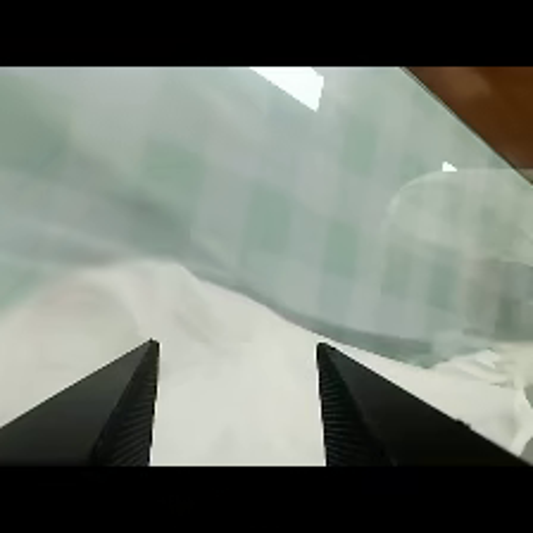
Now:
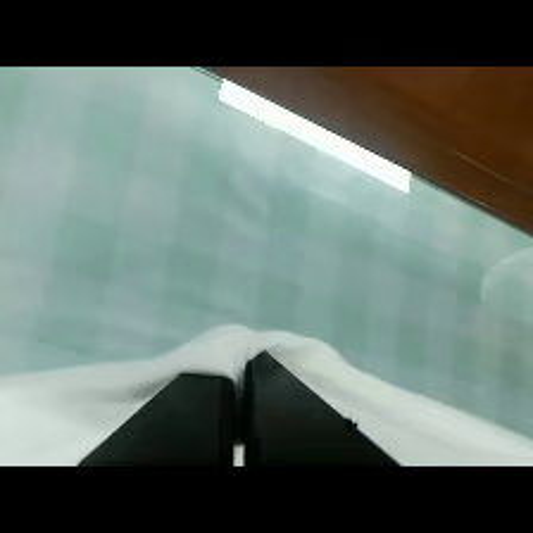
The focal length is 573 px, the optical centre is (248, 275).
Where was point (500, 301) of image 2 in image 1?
[476, 220]
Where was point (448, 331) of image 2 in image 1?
[430, 253]
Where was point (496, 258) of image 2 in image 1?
[476, 172]
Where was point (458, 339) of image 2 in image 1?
[438, 261]
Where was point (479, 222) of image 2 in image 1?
[465, 130]
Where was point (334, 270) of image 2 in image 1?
[328, 173]
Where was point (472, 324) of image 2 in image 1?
[451, 245]
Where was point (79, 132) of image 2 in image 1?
out of view
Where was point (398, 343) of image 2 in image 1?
[385, 265]
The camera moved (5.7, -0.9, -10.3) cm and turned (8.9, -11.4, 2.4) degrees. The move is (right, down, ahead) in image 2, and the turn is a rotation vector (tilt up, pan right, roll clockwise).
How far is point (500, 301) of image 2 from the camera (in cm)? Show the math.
Match in image 1: (476, 220)
Lens distortion: small
With the camera's turn undone = (476, 220) rotated by (-8.9, 11.4, -2.4) degrees = (619, 295)
Shift in x = 619 - 500 = 119 px
Pixels from centre = 619 - 248 = 371 px
Depth = (focal length · move right - pixels from centre · move ahead) / shift = (573 · 5.7 - 371 · (-10.3)) / 119 = (3266.1 - (-3821.3)) / 119 = 7087.4 / 119 = 59.6 cm
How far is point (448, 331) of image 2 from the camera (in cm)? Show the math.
Match in image 1: (430, 253)
Lens distortion: small
With the camera's turn undone = (430, 253) rotated by (-8.9, 11.4, -2.4) degrees = (568, 334)
Shift in x = 568 - 448 = 120 px
Pixels from centre = 568 - 248 = 320 px
Depth = (focal length · move right - pixels from centre · move ahead) / shift = (573 · 5.7 - 320 · (-10.3)) / 120 = (3266.1 - (-3296)) / 120 = 6562.1 / 120 = 54.7 cm
